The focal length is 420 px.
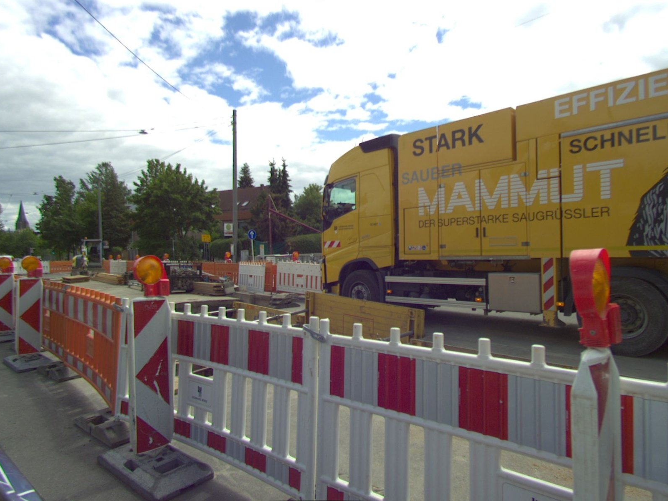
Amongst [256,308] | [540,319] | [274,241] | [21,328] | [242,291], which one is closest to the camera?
[21,328]

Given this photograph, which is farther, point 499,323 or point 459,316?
point 459,316

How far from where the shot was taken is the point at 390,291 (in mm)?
8280

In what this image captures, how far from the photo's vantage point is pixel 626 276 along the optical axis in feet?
3.86

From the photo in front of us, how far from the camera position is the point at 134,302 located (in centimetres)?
1103

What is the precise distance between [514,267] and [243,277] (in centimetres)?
969

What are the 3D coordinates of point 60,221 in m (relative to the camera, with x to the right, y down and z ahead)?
(-44.60, -4.68, 66.64)

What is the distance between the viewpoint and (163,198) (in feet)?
130

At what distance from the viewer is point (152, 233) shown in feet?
148

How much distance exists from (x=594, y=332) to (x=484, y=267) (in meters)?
2.01

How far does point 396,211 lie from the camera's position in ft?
27.4

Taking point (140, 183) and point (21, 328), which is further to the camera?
point (140, 183)

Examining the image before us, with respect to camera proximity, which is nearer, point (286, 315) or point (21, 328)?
point (21, 328)

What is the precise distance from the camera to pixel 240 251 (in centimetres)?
3195

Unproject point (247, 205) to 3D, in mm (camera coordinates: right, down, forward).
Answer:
(-12385, -6194, 58927)

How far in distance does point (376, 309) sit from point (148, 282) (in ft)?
38.0

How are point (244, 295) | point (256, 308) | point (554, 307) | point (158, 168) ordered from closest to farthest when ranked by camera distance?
point (554, 307) < point (256, 308) < point (244, 295) < point (158, 168)

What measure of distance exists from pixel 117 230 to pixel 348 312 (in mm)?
65922

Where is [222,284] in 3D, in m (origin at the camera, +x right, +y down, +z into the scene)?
(-3.34, 1.00, 12.39)

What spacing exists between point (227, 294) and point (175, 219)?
33753mm

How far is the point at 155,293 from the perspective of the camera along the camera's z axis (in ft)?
44.8

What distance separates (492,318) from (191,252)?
1542 inches

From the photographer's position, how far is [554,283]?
6263 millimetres
